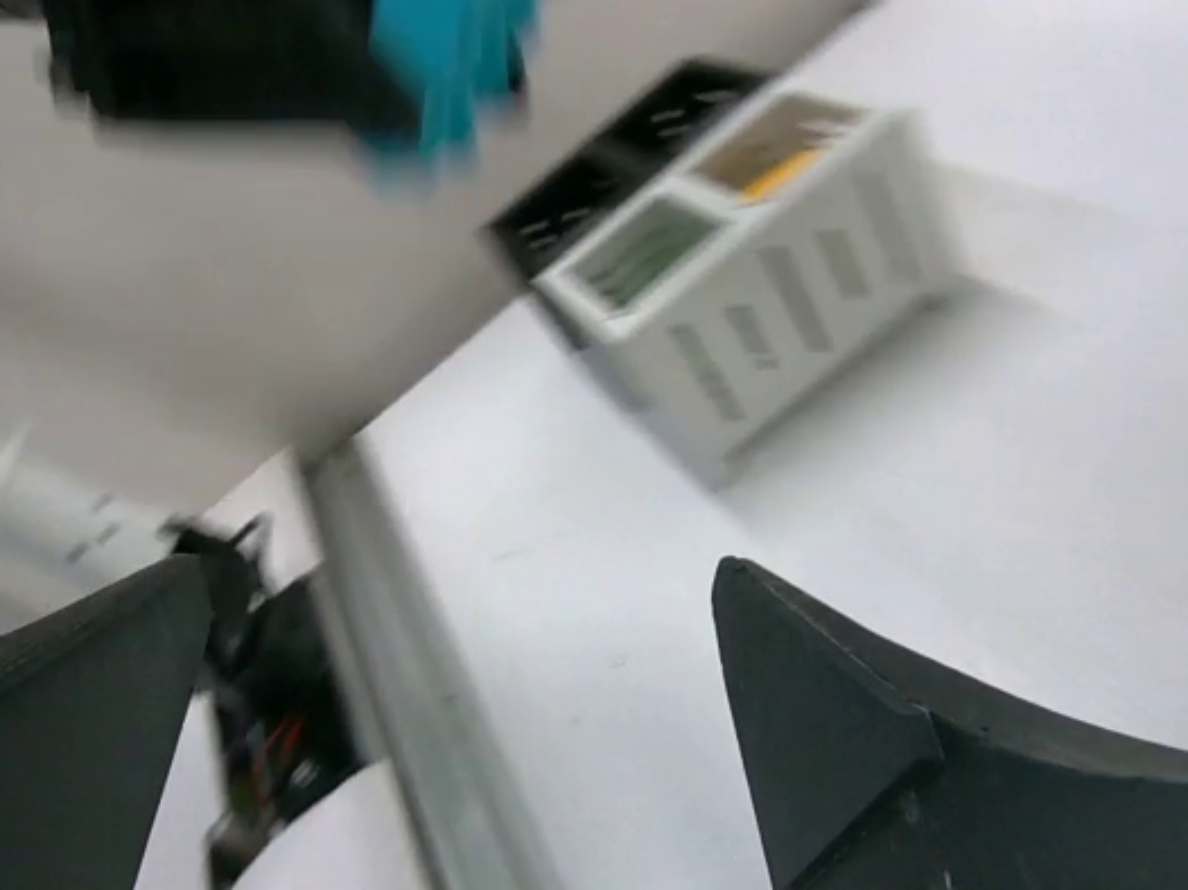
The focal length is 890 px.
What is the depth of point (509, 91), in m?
0.206
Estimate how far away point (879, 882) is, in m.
0.086
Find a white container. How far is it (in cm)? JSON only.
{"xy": [778, 267], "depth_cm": 46.0}
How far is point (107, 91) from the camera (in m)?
0.209
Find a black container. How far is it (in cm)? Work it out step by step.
Pixel: (653, 120)
Edges: (507, 256), (730, 65)
Size in the image = √((730 − 507)² + (256 − 65)²) = 294 px
True size ≈ 18.7 cm
Depth = focal length × true size / size in the image = 890 × 18.7 / 294 = 56.6 cm
